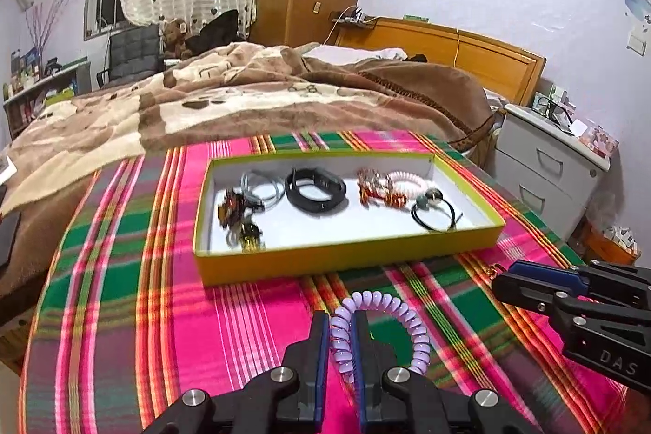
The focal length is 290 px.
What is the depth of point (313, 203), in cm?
26.8
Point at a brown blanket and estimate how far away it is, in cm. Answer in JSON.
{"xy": [245, 98], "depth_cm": 72.1}
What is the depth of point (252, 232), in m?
0.230
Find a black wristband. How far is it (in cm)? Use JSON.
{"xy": [328, 182], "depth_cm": 29.6}
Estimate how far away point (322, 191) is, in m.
0.305
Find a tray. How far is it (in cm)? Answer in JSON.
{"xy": [292, 247], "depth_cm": 19.2}
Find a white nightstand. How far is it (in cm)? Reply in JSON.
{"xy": [534, 161], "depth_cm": 75.1}
